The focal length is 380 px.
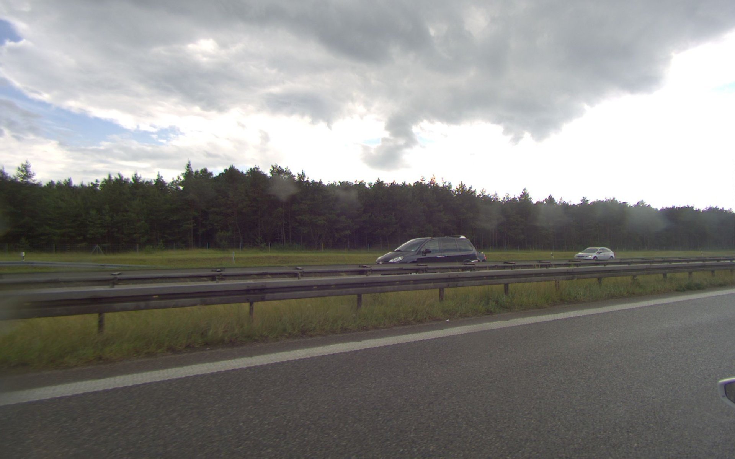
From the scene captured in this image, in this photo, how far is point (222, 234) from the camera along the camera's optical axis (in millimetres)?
49250

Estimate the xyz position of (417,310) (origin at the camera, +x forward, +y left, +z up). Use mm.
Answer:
(6828, -846, -1361)

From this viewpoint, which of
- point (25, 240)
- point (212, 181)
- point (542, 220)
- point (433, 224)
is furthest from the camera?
point (542, 220)

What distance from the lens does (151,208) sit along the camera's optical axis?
49044mm

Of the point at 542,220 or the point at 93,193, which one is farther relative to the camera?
the point at 542,220

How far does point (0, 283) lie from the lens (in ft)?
23.5

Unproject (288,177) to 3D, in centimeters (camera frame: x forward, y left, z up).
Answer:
(5139, 1118, 714)

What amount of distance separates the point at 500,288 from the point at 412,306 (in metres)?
2.92

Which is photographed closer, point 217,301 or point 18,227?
point 217,301

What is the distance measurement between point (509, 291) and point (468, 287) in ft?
3.17

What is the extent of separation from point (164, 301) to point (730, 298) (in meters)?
12.7

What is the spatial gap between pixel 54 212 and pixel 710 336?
2088 inches

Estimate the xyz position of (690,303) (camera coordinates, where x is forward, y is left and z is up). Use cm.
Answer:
(873, -742, -159)

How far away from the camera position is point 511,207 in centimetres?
7435

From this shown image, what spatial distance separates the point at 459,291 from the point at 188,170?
170 feet

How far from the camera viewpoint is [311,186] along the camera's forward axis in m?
54.4

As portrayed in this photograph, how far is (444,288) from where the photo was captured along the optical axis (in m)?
8.54

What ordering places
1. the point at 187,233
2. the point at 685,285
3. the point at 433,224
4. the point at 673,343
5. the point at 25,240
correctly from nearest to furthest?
the point at 673,343 < the point at 685,285 < the point at 25,240 < the point at 187,233 < the point at 433,224

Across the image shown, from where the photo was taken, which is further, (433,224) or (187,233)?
(433,224)

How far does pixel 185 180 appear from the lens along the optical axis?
5226 cm

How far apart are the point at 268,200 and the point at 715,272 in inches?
1862

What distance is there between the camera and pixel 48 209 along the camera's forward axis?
42573 millimetres

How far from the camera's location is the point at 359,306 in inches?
273
